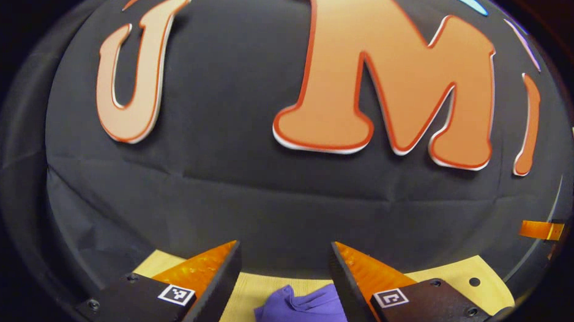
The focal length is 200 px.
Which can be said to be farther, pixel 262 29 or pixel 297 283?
pixel 297 283

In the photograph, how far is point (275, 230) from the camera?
0.304 m

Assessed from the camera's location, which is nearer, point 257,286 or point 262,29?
point 262,29

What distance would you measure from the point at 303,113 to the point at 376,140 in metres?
0.101

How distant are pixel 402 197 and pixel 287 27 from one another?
1.042 ft

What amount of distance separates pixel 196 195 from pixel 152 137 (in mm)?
131

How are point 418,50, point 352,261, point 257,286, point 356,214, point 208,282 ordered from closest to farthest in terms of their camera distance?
point 208,282 → point 352,261 → point 418,50 → point 356,214 → point 257,286

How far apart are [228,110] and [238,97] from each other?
0.074ft

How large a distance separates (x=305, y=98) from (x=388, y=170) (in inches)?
6.22

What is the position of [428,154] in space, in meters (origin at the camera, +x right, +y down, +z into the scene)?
(0.206, -0.013, 0.233)

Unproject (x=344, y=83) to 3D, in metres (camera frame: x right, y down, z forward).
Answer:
(0.068, -0.104, 0.207)

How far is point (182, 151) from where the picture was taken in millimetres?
261

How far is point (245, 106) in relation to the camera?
0.753 ft

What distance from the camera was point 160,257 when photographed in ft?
1.260

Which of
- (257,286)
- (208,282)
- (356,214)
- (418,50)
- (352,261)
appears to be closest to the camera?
(208,282)

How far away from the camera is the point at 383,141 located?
0.764ft

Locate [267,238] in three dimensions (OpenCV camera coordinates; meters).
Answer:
(-0.033, 0.153, 0.314)

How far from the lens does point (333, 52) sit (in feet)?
0.636

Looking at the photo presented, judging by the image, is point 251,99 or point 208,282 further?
point 251,99

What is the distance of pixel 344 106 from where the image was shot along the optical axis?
21.6 centimetres

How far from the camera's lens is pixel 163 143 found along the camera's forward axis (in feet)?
0.851

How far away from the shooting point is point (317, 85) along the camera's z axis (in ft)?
0.693

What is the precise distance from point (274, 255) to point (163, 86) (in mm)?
383
